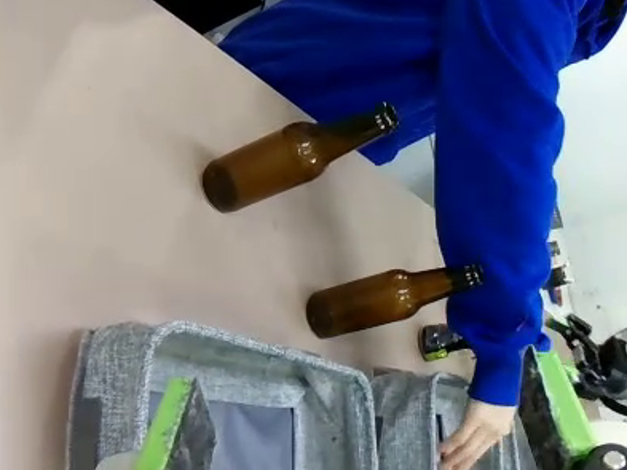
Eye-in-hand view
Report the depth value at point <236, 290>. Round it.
54 centimetres.
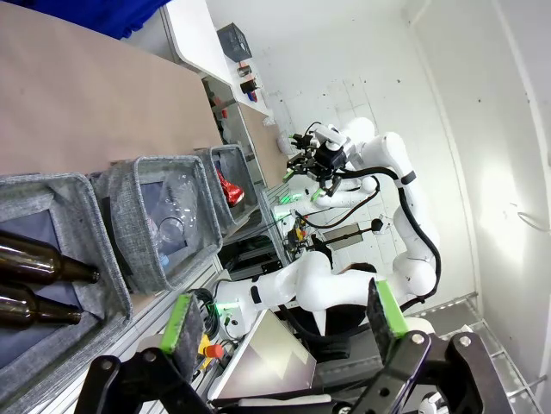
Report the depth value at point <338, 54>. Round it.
318 centimetres.
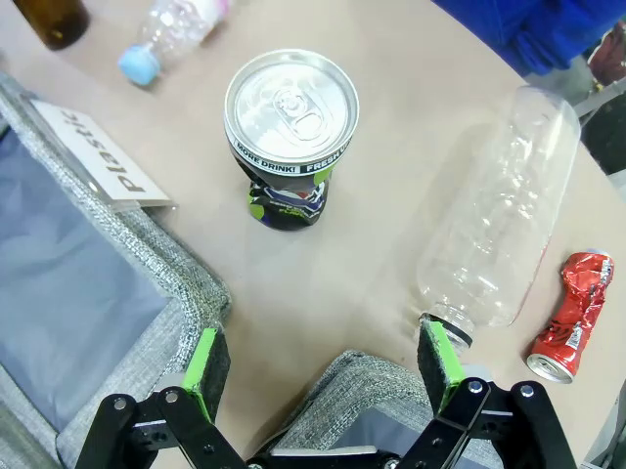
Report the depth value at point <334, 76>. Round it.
14 centimetres.
